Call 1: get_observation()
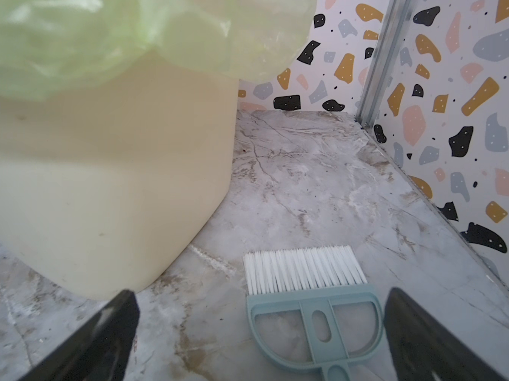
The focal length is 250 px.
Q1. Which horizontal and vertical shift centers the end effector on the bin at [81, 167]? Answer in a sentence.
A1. The planar move that aligns the end effector with the bin at [81, 167] is 81 mm left and 31 mm up.

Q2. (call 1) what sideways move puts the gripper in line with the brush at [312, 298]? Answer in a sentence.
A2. The left/right gap between the gripper fingers and the brush at [312, 298] measures 45 mm right.

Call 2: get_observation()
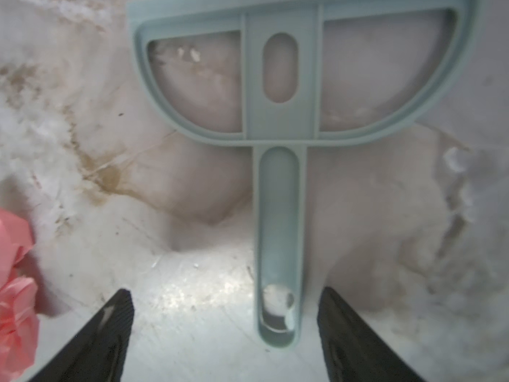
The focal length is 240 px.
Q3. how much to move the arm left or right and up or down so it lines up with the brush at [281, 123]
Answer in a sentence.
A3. In its own frame, the gripper should go toward the brush at [281, 123] by 22 mm right and 59 mm up.

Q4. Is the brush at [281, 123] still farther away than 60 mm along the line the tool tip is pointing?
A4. nope

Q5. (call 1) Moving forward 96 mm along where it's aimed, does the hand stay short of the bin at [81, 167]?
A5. nope

